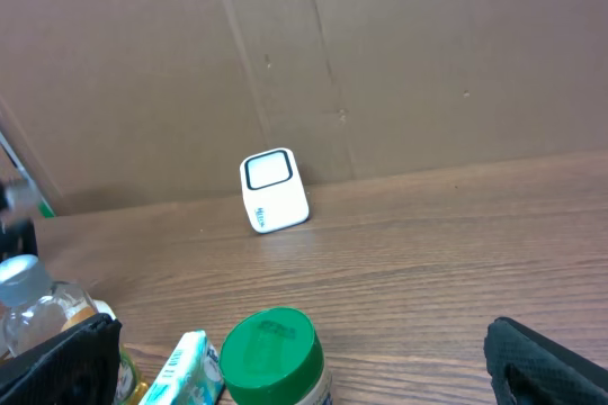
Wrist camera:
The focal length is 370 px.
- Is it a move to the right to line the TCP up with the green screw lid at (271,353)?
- No.
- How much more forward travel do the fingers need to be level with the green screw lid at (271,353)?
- 97 mm.
